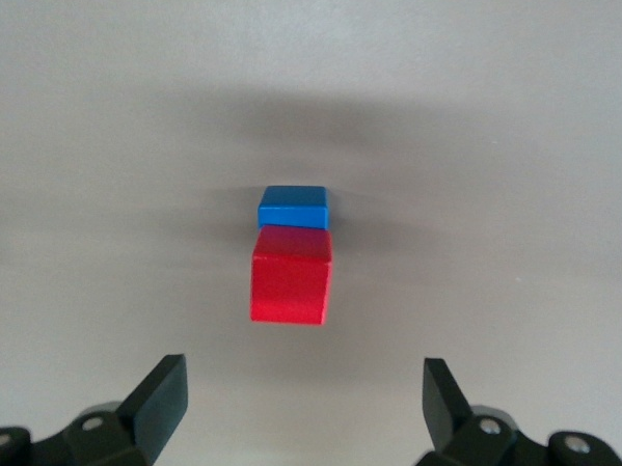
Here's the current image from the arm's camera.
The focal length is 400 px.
the blue block located at (287,204) lateral side vs the fingertips: left
wrist-cam vertical offset from the tool axis to the blue block located at (287,204): 6 centimeters up
lateral correction for the red block located at (292,259): left
fingers to the red block located at (292,259) forward along the approach axis: 9 centimeters
